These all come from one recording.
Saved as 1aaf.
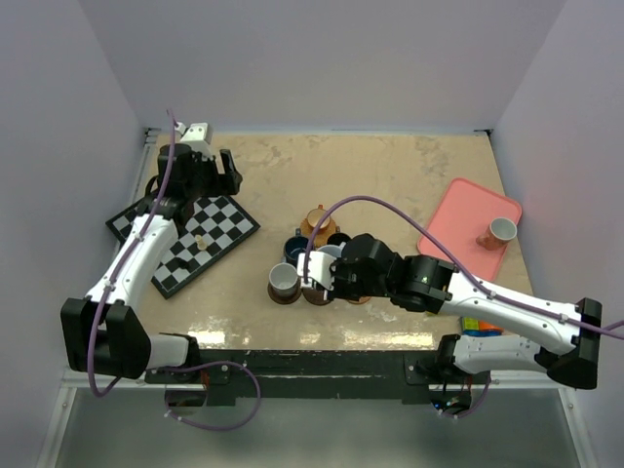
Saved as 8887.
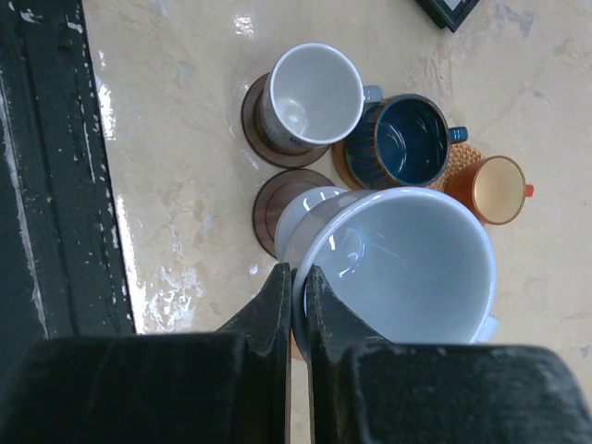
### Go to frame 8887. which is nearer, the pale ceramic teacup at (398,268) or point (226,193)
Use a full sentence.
Between point (226,193) and the pale ceramic teacup at (398,268), the nearer to the camera turns out to be the pale ceramic teacup at (398,268).

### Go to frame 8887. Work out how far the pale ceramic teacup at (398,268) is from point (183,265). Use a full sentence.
Measured in 3D, the distance from the pale ceramic teacup at (398,268) to point (183,265) is 203 millimeters.

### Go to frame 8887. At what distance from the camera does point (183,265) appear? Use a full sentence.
The camera sees point (183,265) at a depth of 318 millimeters.

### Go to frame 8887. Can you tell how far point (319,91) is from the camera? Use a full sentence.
Point (319,91) appears at a camera distance of 290 millimeters.

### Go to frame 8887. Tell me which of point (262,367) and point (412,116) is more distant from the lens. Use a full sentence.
Of point (262,367) and point (412,116), the camera is farther from point (412,116).

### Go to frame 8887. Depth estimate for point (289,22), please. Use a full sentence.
In camera coordinates, point (289,22) has a depth of 333 millimeters.

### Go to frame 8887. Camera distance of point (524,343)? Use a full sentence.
Looking through the camera, point (524,343) is about 33 millimeters away.

